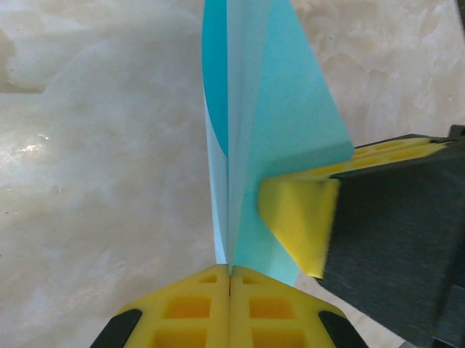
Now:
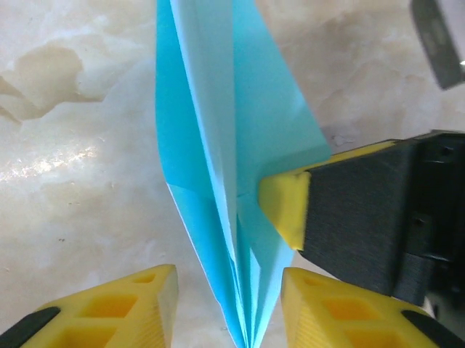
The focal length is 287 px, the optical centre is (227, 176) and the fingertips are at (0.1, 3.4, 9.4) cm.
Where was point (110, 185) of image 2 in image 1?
[57, 190]
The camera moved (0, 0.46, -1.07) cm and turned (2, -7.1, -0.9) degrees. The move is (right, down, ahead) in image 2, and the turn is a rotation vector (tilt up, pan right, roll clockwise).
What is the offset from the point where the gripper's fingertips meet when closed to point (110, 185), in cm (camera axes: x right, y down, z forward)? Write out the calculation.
Same point in image 1: (57, 190)
Lens distortion: small
Without the rotation = (57, 190) rotated by (-2, 7.1, 0.9) degrees = (101, 197)
Shift in y = 197 − 185 = 12 px
Pixels from centre = 197 − 176 = 21 px
Depth = (focal length × move down − pixels from centre × move ahead) / shift = (287 × 0.46 − 21 × (-1.07)) / 12 = (132.02 − (-22.47)) / 12 = 154.49 / 12 = 12.9 cm
Right of the camera = (x − centre x) × depth / focal length = (110 − 227) × 12.9 / 287 = -5.3 cm
Down from the camera = (y − centre y) × depth / focal length = (185 − 176) × 12.9 / 287 = 0.4 cm
Offset = (right, down, depth) − fingertips = (-5.3, 0.4, 12.9) − (0.1, 3.4, 9.4) = (-5.4, -3.0, 3.5) cm
If I closed now, would that point be between the fingertips? no
